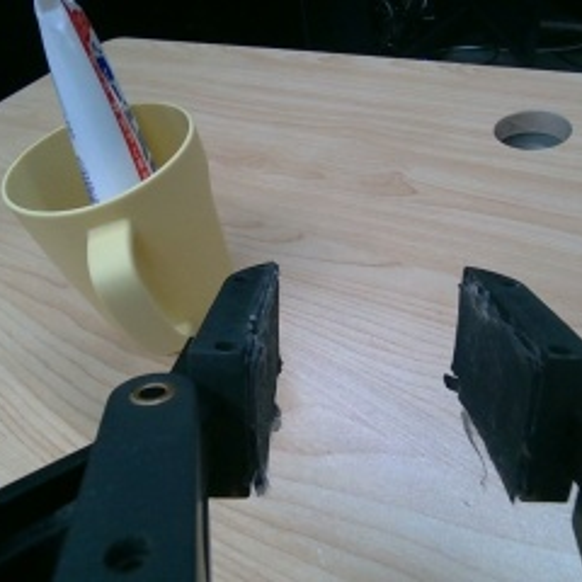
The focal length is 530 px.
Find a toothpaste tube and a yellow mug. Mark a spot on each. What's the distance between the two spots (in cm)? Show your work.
Toothpaste tube: at (115, 158), depth ≈ 22.0 cm
Yellow mug: at (137, 248), depth ≈ 21.2 cm
Offset across the image ≈ 4.0 cm
Depth offset = 22.0 − 21.2 = 0.8 cm
Total distance = √(offset across the image² + depth offset²) = √(4.0² + 0.8²) = 4.1 cm
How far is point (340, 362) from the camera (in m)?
0.253
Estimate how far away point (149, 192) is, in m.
0.204
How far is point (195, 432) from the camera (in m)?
0.063
